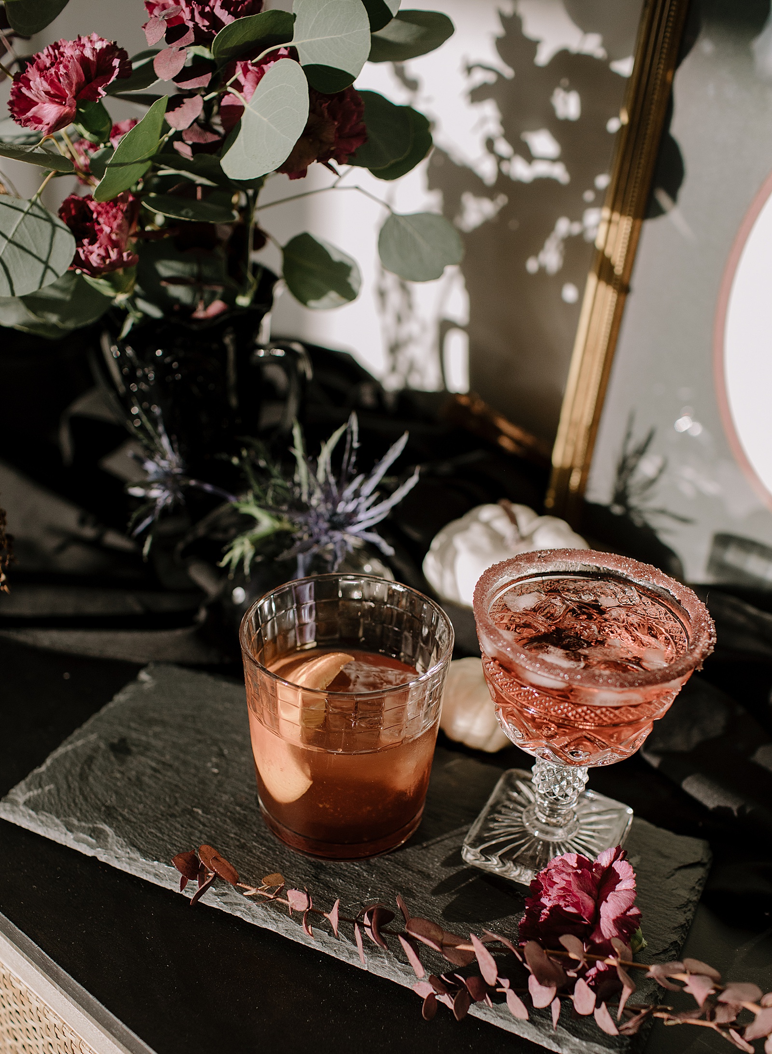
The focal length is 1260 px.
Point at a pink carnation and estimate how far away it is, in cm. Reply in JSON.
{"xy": [583, 901], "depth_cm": 47.4}
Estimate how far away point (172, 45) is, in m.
0.51
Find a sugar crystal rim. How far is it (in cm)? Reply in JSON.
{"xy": [593, 566], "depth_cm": 52.5}
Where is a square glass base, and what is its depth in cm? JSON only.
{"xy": [525, 846], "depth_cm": 53.8}
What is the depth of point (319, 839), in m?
0.52
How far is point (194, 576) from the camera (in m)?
0.68
